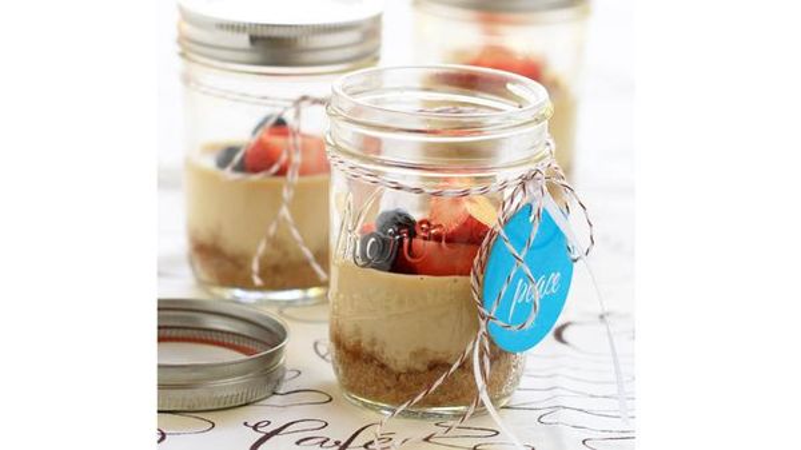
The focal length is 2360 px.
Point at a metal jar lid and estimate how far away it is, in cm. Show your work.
Pixel: (216, 354)
Edge pixels: (159, 358), (283, 350)
Apparent span = sqrt((283 - 159)^2 + (358 - 350)^2) = 124 px
True span ≈ 4.2 cm
Distance = focal length * true span / apparent span = 2360 * 4.2 / 124 = 79.9 cm
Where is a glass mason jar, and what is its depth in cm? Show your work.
Pixel: (421, 223)
Edge pixels: (391, 407), (442, 66)
Apparent span = sqrt((442 - 391)^2 + (407 - 66)^2) = 345 px
True span ≈ 11.0 cm
Distance = focal length * true span / apparent span = 2360 * 11.0 / 345 = 75.2 cm
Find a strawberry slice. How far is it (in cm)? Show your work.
Pixel: (435, 258)
Edge pixels: (395, 259), (474, 258)
Apparent span = sqrt((474 - 395)^2 + (259 - 258)^2) = 79 px
True span ≈ 2.5 cm
Distance = focal length * true span / apparent span = 2360 * 2.5 / 79 = 74.7 cm
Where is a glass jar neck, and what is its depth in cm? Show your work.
Pixel: (438, 119)
Edge pixels: (329, 114), (545, 122)
Apparent span = sqrt((545 - 329)^2 + (122 - 114)^2) = 216 px
True span ≈ 6.9 cm
Distance = focal length * true span / apparent span = 2360 * 6.9 / 216 = 75.4 cm
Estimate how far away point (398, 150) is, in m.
0.748
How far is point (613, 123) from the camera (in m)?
1.094
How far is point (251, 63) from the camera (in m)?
0.859
